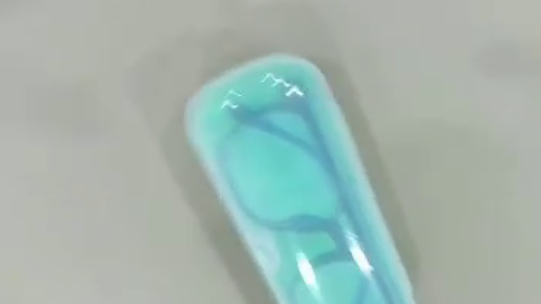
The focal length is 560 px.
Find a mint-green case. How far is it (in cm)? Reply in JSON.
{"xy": [301, 231], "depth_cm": 25.0}
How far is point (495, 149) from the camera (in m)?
0.280
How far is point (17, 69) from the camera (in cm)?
21.6
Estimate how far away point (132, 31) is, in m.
0.224
